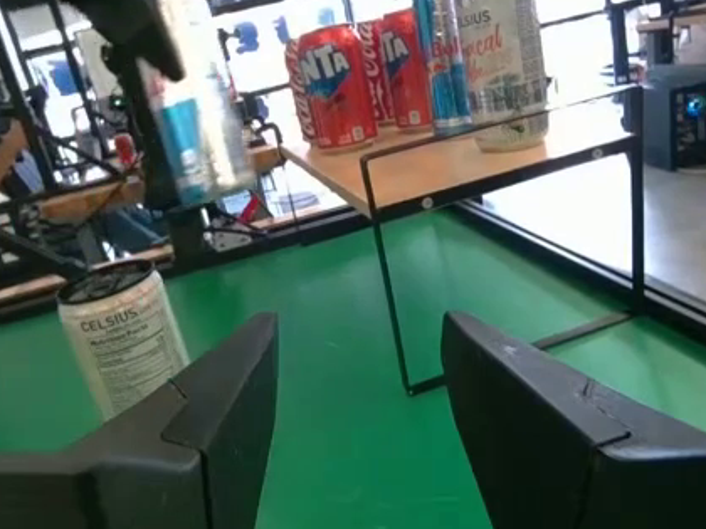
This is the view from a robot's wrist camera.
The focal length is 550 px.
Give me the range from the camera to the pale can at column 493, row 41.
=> The camera is 40.6 cm from the pale can at column 493, row 41.
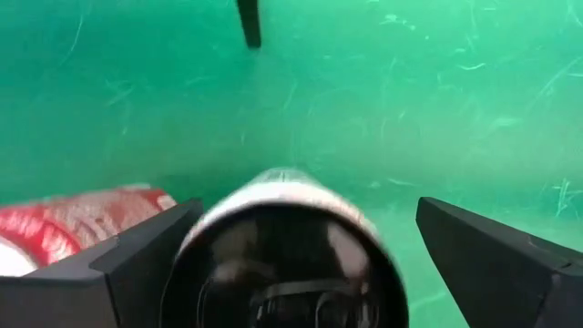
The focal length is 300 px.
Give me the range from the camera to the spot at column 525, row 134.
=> The camera is 23.2 cm from the spot at column 525, row 134.
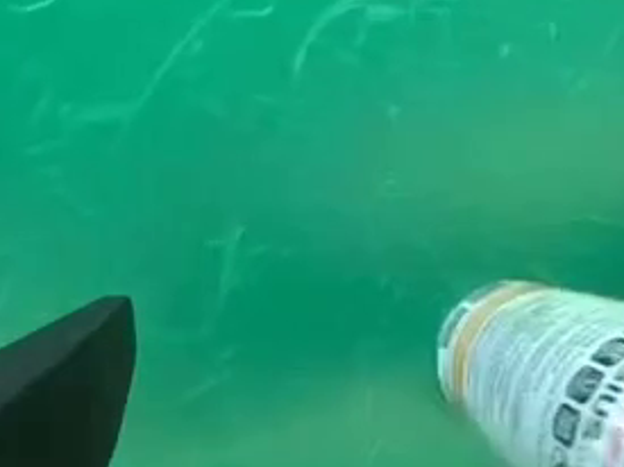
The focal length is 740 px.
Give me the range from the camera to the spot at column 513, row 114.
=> The camera is 29.1 cm from the spot at column 513, row 114.
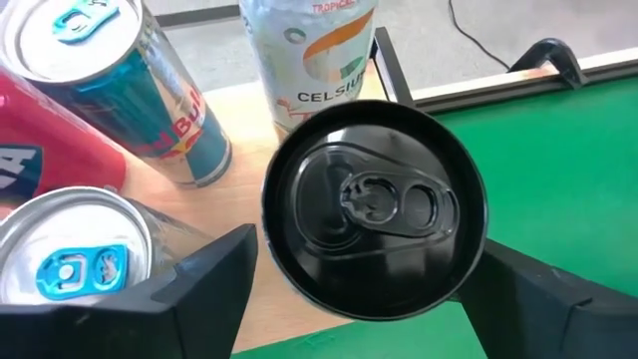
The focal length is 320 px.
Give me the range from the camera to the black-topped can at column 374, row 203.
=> The camera is 8.7 cm from the black-topped can at column 374, row 203.
